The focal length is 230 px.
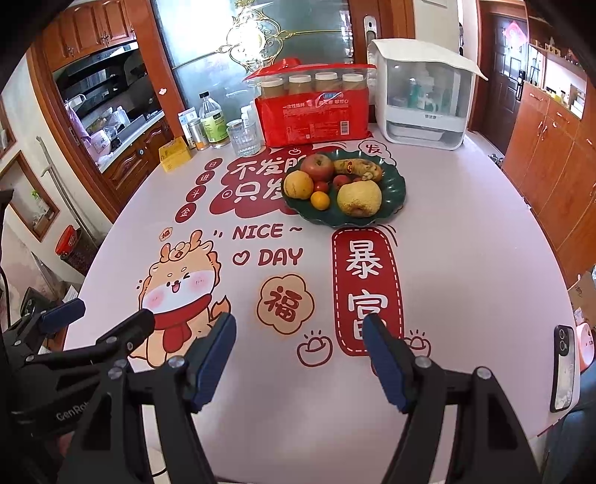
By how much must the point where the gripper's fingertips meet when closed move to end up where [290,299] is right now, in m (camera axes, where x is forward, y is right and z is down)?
(0.184, -0.013, 0.024)

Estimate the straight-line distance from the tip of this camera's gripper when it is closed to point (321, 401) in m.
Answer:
0.17

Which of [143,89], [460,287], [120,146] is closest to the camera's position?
[460,287]

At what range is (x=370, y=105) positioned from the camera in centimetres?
56.2

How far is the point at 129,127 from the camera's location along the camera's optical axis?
113.1 centimetres

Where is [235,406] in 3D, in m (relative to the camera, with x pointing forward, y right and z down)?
(0.234, -0.079, 0.189)

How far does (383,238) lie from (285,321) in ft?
0.66

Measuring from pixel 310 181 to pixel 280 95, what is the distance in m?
0.27

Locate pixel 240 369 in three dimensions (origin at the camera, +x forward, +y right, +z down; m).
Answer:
(0.263, -0.075, 0.147)

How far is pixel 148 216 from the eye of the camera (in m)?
0.49

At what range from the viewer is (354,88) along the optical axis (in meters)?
0.43

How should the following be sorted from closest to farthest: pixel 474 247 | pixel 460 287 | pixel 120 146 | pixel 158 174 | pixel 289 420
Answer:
pixel 289 420 < pixel 460 287 < pixel 474 247 < pixel 158 174 < pixel 120 146

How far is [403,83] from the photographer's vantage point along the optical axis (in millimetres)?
391

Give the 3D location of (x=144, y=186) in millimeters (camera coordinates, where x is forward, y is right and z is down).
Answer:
(609, -515, -234)

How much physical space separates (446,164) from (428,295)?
390mm

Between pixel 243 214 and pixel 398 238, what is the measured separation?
11.36 inches

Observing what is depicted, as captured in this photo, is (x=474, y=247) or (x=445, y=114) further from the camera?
(x=445, y=114)

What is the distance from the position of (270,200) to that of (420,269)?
30.6 cm

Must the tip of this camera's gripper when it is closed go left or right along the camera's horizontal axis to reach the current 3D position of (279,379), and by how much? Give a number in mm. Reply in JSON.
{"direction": "left", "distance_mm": 25}

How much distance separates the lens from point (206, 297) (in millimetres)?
332

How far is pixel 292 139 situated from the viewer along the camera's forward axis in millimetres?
544

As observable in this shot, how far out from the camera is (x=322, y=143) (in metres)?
0.56

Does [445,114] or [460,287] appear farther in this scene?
[445,114]

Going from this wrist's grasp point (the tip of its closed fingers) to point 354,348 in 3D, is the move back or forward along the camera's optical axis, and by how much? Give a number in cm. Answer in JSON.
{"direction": "forward", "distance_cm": 13.2}

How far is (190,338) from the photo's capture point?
0.29 metres

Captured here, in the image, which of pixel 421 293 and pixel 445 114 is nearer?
pixel 421 293

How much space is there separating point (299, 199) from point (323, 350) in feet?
0.87
